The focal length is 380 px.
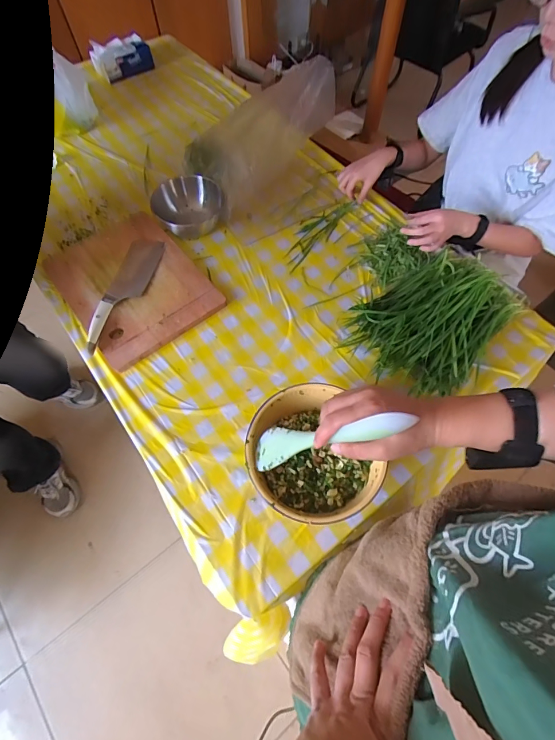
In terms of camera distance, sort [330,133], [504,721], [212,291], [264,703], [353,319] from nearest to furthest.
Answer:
[504,721] < [353,319] < [212,291] < [264,703] < [330,133]

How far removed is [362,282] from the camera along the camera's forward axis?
816 millimetres

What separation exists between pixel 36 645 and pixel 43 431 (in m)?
0.649

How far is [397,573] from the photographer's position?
1.204ft

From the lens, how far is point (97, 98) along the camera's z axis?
3.706 ft

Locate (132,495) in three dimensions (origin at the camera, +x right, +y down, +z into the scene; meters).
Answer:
(-0.533, 0.459, 1.389)

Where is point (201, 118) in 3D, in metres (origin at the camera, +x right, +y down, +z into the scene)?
(-0.221, -0.736, 1.103)

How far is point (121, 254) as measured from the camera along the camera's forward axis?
0.848 m

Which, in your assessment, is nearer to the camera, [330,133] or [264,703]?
[264,703]

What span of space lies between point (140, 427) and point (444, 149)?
3.183 ft

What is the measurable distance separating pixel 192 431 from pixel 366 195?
0.710 metres

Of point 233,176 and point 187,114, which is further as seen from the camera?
point 187,114

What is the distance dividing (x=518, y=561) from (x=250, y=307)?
0.633 metres

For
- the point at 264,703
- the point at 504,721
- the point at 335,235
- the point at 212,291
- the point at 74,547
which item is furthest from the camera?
the point at 74,547

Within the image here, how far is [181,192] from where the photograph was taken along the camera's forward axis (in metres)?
0.881

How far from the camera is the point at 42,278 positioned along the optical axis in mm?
836

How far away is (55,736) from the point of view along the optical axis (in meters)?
1.046

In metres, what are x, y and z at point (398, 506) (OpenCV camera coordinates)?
(0.270, 0.302, 0.836)

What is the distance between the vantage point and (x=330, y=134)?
1947 millimetres

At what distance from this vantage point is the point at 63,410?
55.41 inches

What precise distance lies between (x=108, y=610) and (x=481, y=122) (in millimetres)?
1638

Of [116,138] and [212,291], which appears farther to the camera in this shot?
[116,138]

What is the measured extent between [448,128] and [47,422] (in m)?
1.527
